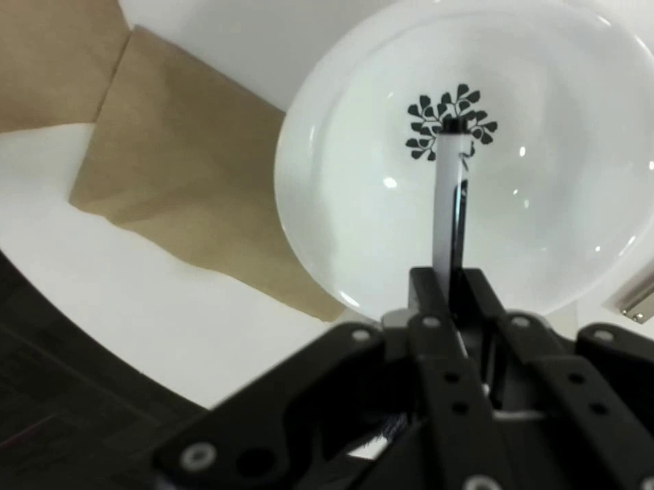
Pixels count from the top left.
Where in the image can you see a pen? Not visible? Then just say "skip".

(447, 190)

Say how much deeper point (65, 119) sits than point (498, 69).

3.8 cm.

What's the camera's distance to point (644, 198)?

The depth is 18.8 cm.

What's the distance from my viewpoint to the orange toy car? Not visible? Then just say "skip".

skip

